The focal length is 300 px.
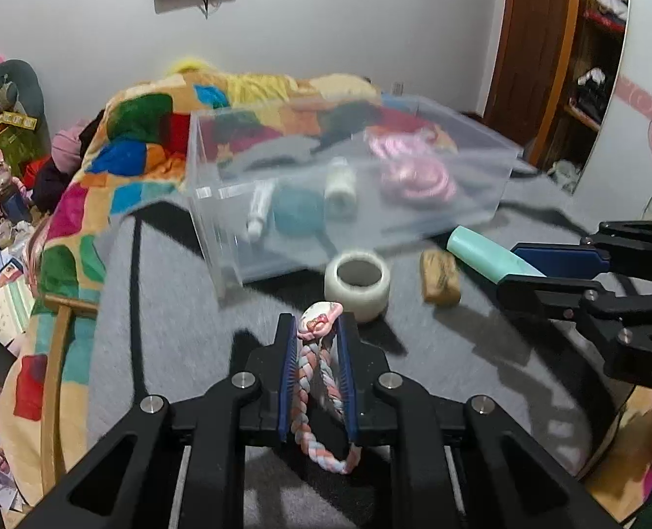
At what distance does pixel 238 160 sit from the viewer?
0.28 meters

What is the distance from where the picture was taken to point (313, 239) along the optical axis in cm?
18.8

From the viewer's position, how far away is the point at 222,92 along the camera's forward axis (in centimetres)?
66.0

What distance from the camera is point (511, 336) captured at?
0.539 feet

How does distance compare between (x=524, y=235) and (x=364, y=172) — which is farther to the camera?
(x=524, y=235)

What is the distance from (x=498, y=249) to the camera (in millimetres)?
135

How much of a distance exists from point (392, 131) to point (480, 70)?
236.9cm

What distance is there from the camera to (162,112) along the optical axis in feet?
1.72

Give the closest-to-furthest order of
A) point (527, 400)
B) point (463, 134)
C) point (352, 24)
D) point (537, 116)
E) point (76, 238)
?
point (527, 400) < point (463, 134) < point (76, 238) < point (352, 24) < point (537, 116)

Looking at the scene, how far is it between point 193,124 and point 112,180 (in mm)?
374

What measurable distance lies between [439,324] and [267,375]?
4.88 inches

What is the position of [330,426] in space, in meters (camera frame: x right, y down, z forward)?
(0.002, 0.078, 0.130)

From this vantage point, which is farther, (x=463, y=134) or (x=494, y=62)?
(x=494, y=62)

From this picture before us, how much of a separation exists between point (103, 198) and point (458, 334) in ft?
1.79

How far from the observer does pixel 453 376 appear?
149 mm

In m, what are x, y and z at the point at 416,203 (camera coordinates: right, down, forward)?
(0.063, -0.042, 0.201)

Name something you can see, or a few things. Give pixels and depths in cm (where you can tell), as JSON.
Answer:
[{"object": "patchwork quilt", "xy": [141, 125], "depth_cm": 50.1}, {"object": "tan eraser box", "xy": [439, 276], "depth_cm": 18.8}, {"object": "white tube", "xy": [259, 214], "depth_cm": 15.8}, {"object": "grey blanket", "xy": [161, 302], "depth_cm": 17.7}, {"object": "bagged pink rope", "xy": [410, 171]}, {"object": "wooden door", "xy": [539, 28]}]

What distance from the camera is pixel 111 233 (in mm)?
262
